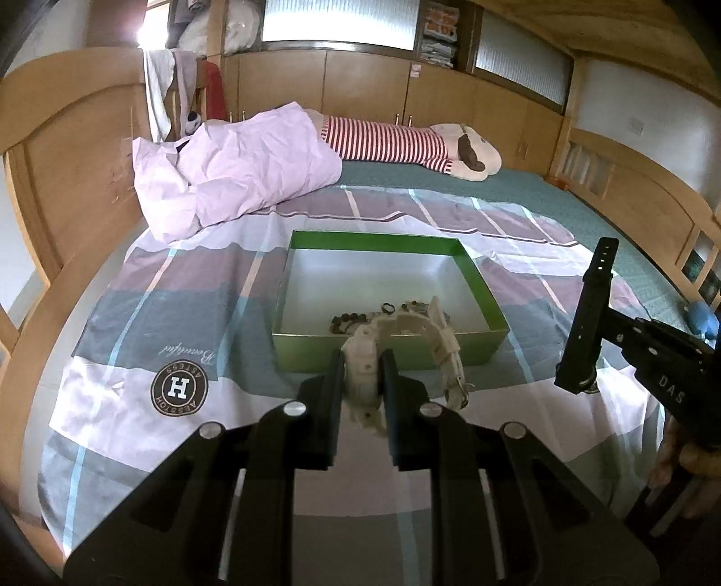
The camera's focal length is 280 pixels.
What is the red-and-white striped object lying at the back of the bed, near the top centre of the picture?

A long plush toy

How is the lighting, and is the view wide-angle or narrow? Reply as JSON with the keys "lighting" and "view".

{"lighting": "indoor, with a bright spot at the upper left", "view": "wide-angle"}

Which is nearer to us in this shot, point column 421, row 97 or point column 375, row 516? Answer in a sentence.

Comparing point column 421, row 97 with point column 375, row 516, the nearer to the camera is point column 375, row 516.

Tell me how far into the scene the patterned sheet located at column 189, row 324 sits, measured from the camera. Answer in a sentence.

Looking through the camera, the patterned sheet located at column 189, row 324 is about 34 centimetres away.

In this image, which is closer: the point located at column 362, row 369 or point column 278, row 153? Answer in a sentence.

Of the point located at column 362, row 369 and point column 278, row 153, nearest the camera position is the point located at column 362, row 369.

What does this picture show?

A black gripper reaches over a bed with a striped sheet, where an open box with small items inside sits near bedding and a long plush toy.

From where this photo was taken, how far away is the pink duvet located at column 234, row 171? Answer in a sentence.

From the viewpoint of this photo, the pink duvet located at column 234, row 171 is 54 centimetres away.

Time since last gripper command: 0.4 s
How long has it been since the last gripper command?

It has been 0.4 s since the last gripper command.

